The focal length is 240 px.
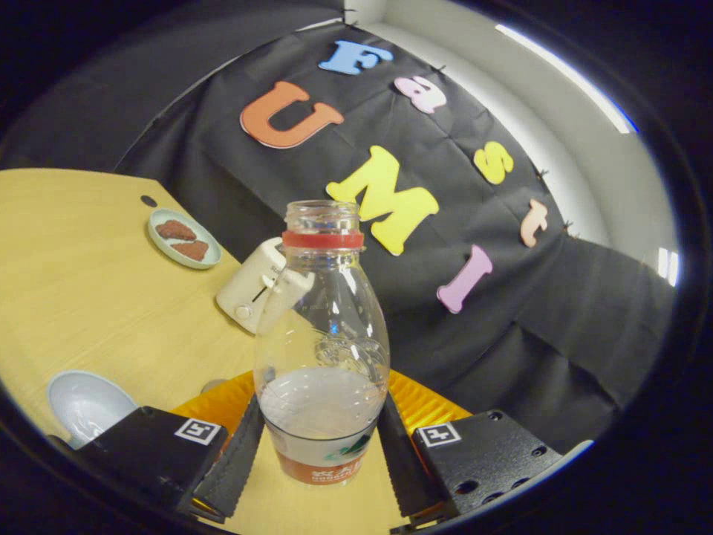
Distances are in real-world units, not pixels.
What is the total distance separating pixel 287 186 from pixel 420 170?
485 millimetres

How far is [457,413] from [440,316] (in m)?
0.905

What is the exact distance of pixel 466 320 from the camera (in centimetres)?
96.8

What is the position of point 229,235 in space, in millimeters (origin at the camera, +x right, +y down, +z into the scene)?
(-389, -117, 679)

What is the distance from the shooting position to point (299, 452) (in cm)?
7.9

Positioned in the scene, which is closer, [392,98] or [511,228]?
[392,98]

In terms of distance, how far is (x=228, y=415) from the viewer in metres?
0.071

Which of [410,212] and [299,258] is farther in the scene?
[410,212]

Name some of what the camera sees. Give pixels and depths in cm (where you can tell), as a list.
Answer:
- orange ribbed coaster (423,401): 9.3 cm
- small greenish plate (212,256): 48.3 cm
- counter (86,297)
- pale cup (86,404)
- cream toaster (252,286): 37.9 cm

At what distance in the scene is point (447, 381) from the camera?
3.299 ft

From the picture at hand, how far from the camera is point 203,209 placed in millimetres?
644

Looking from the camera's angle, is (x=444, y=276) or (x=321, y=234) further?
(x=444, y=276)

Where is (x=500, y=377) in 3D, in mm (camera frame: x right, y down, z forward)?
(680, 547, 852)

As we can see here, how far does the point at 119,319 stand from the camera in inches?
6.99

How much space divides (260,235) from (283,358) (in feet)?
2.282

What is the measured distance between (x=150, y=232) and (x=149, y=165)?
51.9 cm

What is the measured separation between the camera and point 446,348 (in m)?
0.967

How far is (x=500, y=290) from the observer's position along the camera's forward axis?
3.270 feet
